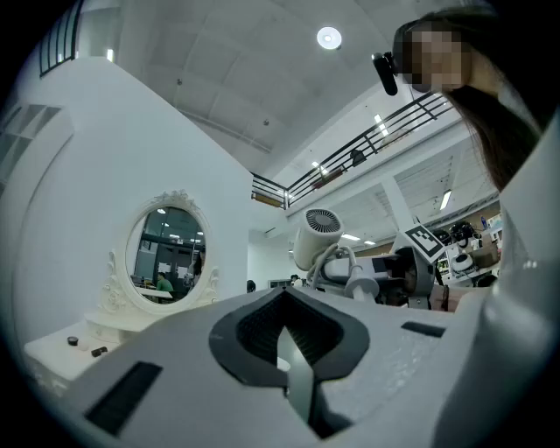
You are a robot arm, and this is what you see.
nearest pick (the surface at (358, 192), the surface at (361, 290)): The surface at (361, 290).
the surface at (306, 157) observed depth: 4.7 metres.
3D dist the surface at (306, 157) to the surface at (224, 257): 5.0 metres.
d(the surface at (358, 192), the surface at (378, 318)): 2.5 metres.
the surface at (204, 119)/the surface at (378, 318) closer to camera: The surface at (378, 318).
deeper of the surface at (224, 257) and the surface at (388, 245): The surface at (388, 245).
